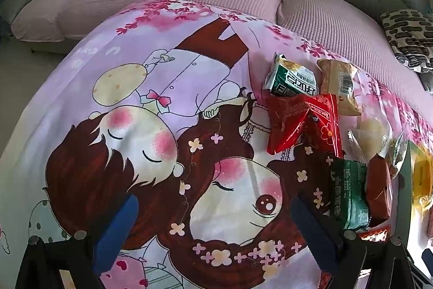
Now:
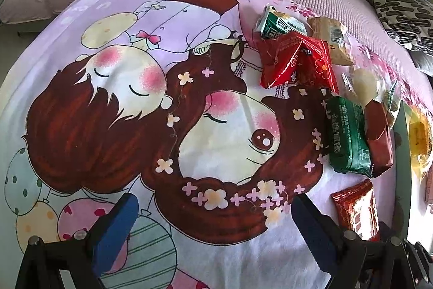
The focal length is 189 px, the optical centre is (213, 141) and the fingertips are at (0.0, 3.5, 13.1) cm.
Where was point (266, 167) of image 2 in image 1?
[267, 229]
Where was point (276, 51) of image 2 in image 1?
[284, 117]
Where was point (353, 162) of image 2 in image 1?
[351, 223]
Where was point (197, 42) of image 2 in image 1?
[206, 104]
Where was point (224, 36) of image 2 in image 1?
[233, 95]
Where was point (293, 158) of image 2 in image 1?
[293, 221]
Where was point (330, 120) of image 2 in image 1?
[333, 182]
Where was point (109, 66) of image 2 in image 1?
[122, 128]
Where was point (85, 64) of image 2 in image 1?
[98, 123]
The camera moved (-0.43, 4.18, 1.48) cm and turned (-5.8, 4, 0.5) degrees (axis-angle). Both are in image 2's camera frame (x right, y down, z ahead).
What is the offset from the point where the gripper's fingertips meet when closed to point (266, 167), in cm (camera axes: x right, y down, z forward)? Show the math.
In image 1: (267, 229)
Lens distortion: too large to triangulate
Depth by eye ≈ 14.7 cm
Right of the camera ≈ 4.3 cm
Down from the camera ≈ 2.0 cm
Offset = (right, down, depth) - fingertips = (4.3, 2.0, 14.7) - (0.0, 3.5, 13.1) = (4.3, -1.5, 1.6) cm
Between the fingers? no
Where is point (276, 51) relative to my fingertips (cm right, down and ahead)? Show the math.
In image 1: (284, 117)
Lens distortion: too large to triangulate
Depth by eye ≈ 15.1 cm
Right of the camera ≈ 5.8 cm
Down from the camera ≈ -8.2 cm
Offset = (right, down, depth) - fingertips = (5.8, -8.2, 15.1) - (0.0, 3.5, 13.1) = (5.8, -11.7, 2.0) cm
Between the fingers? no
